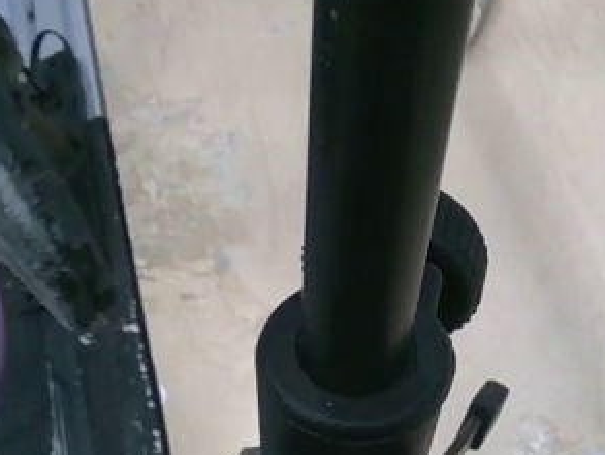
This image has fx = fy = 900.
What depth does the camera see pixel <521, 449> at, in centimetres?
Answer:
40.5 cm.
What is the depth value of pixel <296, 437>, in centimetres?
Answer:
About 8.4 cm from the camera.
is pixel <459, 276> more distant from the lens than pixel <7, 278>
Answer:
nope
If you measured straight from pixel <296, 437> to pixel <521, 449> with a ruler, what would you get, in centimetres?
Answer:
Looks like 34.7 cm.
